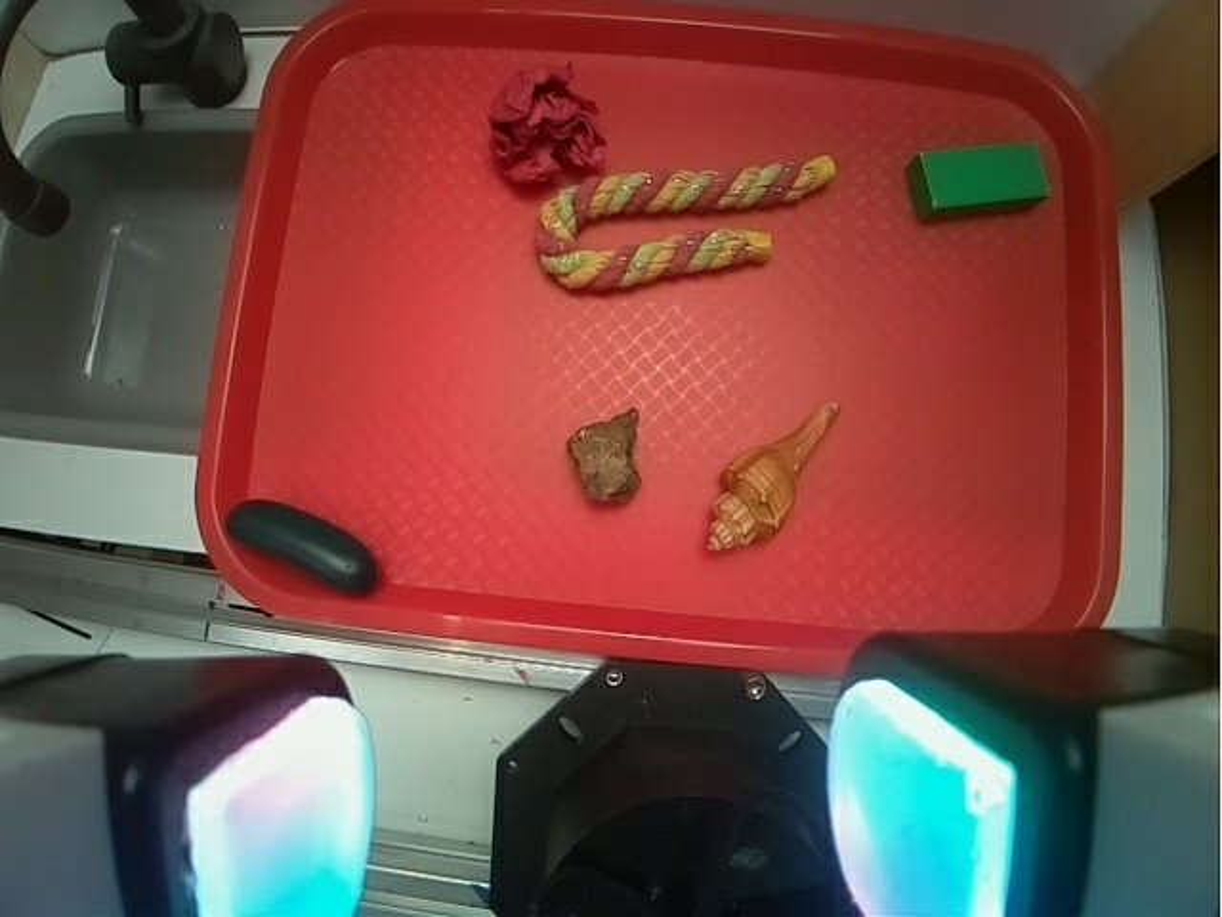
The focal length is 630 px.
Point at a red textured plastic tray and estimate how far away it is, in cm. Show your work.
Position in the image: (422, 440)
Opposite edges: (226, 292), (1120, 374)
Size in pixels = √((1120 − 226)² + (374 − 292)²) = 898 px
Real size ≈ 40.6 cm
Distance from the camera = focal length × real size / size in pixels = 630 × 40.6 / 898 = 28.5 cm
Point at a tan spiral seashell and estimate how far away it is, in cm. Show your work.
Position in the image: (768, 480)
Opposite edges: (736, 459), (794, 487)
Size in pixels = √((794 − 736)² + (487 − 459)²) = 64 px
Real size ≈ 2.7 cm
Distance from the camera = focal length × real size / size in pixels = 630 × 2.7 / 64 = 26.6 cm
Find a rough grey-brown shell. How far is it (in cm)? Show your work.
Position in the image: (608, 457)
Opposite edges: (603, 422), (605, 504)
Size in pixels = √((605 − 603)² + (504 − 422)²) = 82 px
Real size ≈ 3.5 cm
Distance from the camera = focal length × real size / size in pixels = 630 × 3.5 / 82 = 26.9 cm
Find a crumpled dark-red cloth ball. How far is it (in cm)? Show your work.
Position in the image: (548, 125)
Opposite edges: (532, 71), (554, 179)
Size in pixels = √((554 − 532)² + (179 − 71)²) = 110 px
Real size ≈ 4.7 cm
Distance from the camera = focal length × real size / size in pixels = 630 × 4.7 / 110 = 26.9 cm
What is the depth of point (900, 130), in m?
0.287
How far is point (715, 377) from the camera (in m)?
0.280
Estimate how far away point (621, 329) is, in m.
0.284
